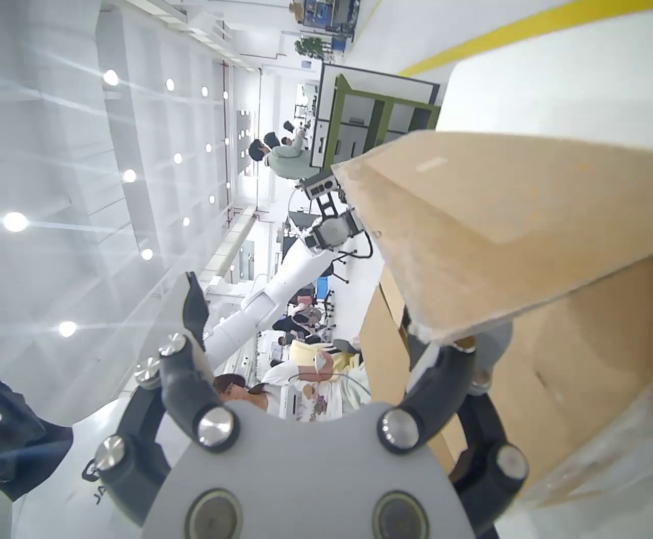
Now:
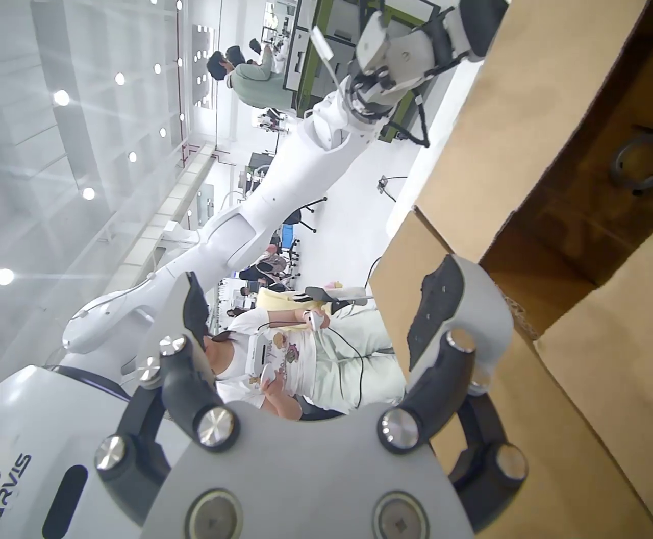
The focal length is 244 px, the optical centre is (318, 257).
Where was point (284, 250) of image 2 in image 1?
[320, 301]
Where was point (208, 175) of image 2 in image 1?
[250, 233]
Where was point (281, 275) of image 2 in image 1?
[317, 327]
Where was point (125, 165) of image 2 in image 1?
[179, 228]
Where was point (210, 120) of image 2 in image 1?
[252, 186]
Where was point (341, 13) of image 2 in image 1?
[352, 105]
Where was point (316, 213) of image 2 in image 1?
[347, 265]
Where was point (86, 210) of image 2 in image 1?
[144, 268]
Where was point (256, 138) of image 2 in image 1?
[292, 198]
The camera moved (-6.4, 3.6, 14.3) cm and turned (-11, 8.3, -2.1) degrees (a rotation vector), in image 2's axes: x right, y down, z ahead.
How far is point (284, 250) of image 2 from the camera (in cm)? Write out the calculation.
Match in image 1: (320, 301)
Lens distortion: small
With the camera's turn undone = (320, 301) rotated by (11, -8.3, 2.1) degrees = (284, 253)
Shift in y = 253 − 250 = 3 px, too small to triangulate
Depth ≈ 412.7 cm
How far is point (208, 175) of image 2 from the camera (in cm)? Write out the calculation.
Match in image 1: (250, 233)
Lens distortion: small
With the camera's turn undone = (250, 233) rotated by (11, -8.3, 2.1) degrees = (208, 178)
Shift in y = 178 − 175 = 3 px, too small to triangulate
Depth ≈ 584.7 cm
